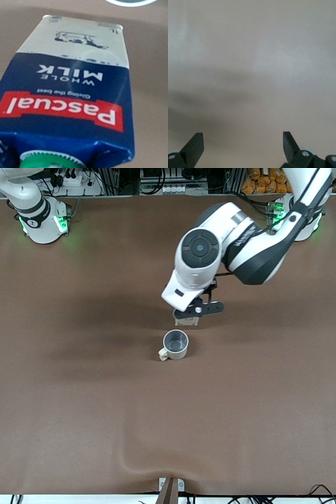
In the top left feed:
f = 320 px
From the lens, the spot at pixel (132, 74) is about 39 cm away.
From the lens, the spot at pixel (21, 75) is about 16 cm away.
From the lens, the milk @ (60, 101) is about 15 cm away.
